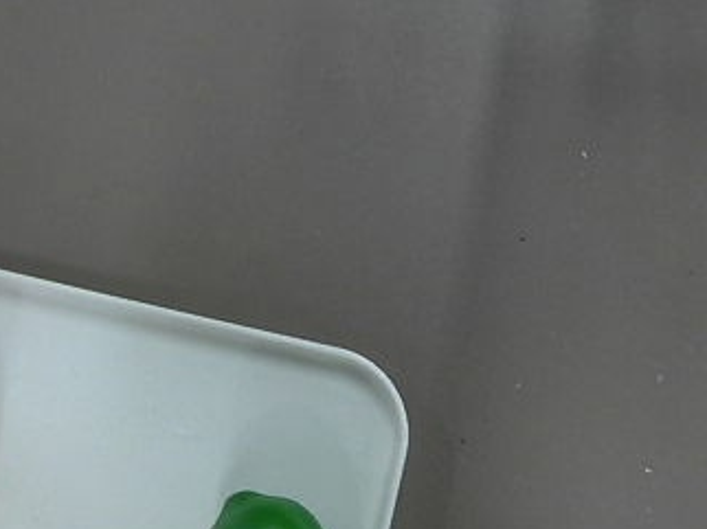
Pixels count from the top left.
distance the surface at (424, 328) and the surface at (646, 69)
about 0.14 m
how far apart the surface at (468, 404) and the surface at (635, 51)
about 0.16 m
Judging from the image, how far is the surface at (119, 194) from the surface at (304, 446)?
about 0.13 m
